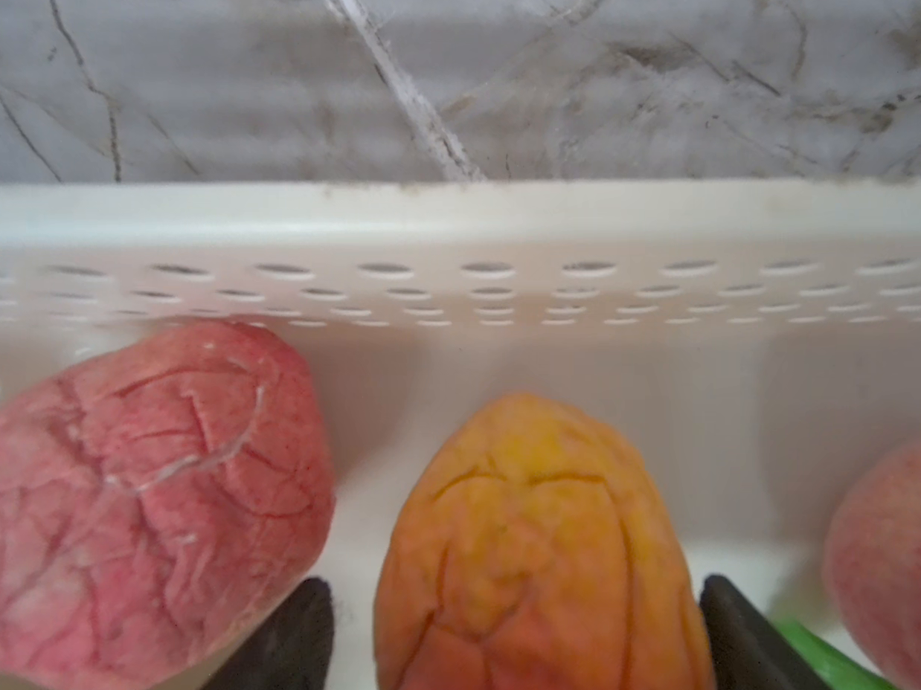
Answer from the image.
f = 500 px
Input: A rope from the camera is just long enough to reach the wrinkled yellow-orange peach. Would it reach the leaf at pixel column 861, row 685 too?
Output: No
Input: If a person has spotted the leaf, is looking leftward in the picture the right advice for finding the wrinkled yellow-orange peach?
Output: Yes
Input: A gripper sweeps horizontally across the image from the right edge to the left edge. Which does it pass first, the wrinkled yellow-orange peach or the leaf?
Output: The leaf
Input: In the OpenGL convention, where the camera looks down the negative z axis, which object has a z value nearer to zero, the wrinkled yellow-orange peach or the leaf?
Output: The wrinkled yellow-orange peach
